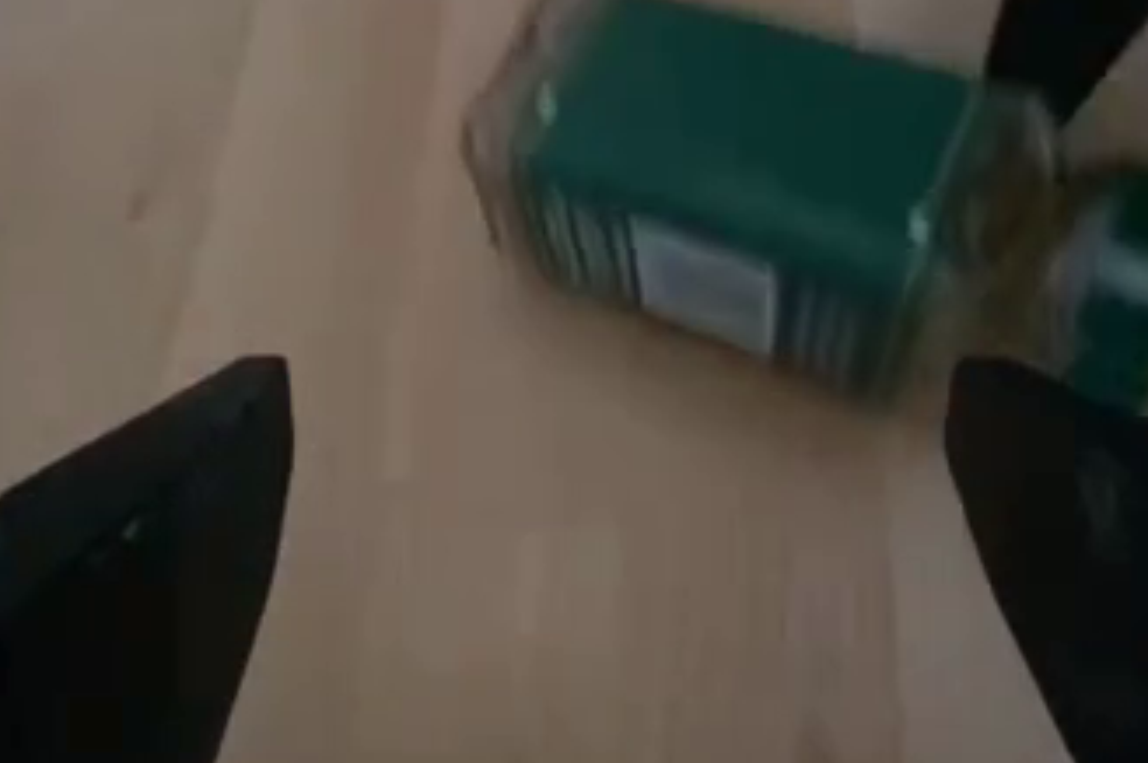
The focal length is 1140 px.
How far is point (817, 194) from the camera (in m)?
0.162
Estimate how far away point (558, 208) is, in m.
0.178
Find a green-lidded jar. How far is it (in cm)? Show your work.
Location: (768, 183)
Edges: (788, 365), (875, 54)
Size in pixels = sqrt((875 - 788)**2 + (365 - 54)**2) = 323 px
True size ~ 5.0 cm
Distance = focal length * true size / size in pixels = 1140 * 5.0 / 323 = 17.6 cm
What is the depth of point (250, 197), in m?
0.230
